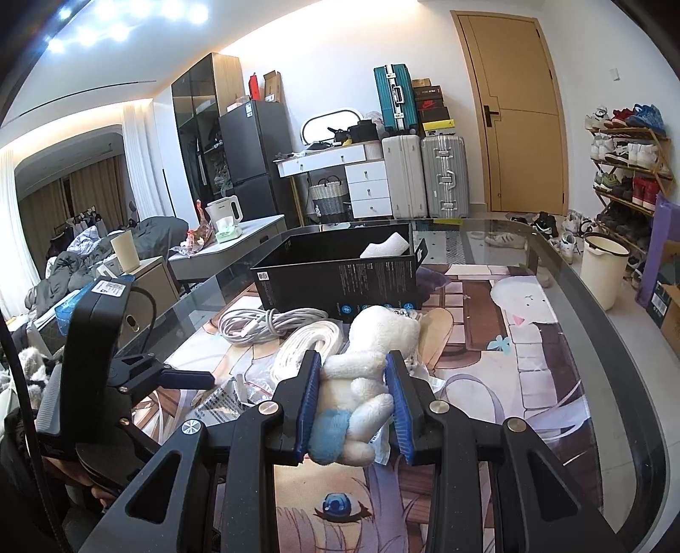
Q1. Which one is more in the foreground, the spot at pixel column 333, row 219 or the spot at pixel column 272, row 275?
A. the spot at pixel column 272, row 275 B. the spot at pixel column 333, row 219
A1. A.

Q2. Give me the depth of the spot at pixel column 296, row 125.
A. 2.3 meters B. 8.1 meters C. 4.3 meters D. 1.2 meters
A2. A.

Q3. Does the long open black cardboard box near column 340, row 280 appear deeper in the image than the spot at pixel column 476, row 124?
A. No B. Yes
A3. A.

